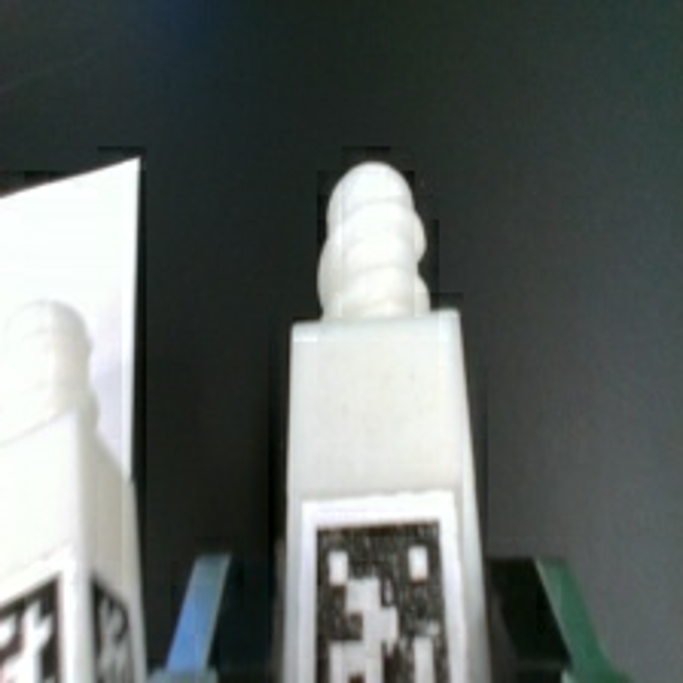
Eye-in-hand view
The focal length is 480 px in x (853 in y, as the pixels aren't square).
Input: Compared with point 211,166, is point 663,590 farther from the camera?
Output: No.
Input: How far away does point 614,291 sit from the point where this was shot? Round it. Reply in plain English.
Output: About 0.15 m from the camera.
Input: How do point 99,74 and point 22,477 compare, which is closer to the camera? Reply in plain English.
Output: point 22,477
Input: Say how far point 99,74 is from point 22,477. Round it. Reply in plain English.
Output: The distance is about 0.11 m.
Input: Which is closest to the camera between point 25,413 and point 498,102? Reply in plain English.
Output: Point 25,413, it seems.
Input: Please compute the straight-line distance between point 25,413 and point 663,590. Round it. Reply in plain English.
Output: Roughly 0.16 m.
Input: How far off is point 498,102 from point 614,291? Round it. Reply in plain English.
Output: About 0.05 m apart.
